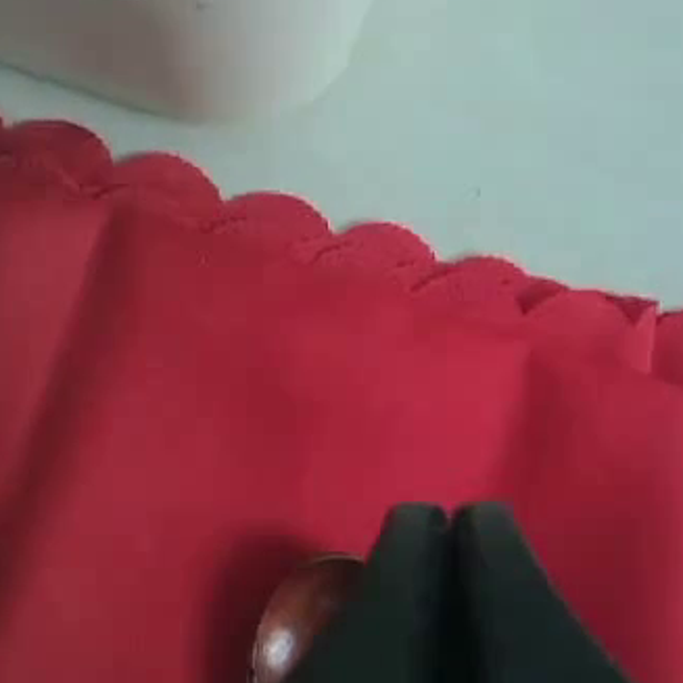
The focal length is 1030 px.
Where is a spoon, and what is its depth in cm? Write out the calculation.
Pixel: (310, 596)
Edges: (248, 674), (342, 554)
Size in the image = √((342 − 248)² + (674 − 554)²) = 152 px
True size ≈ 4.2 cm
Depth = focal length × true size ÷ size in the image = 1030 × 4.2 ÷ 152 = 28.5 cm
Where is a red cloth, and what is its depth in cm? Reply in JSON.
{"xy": [207, 385], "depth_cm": 31.8}
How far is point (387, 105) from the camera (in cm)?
35.3
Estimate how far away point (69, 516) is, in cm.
30.5
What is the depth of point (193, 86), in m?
0.313
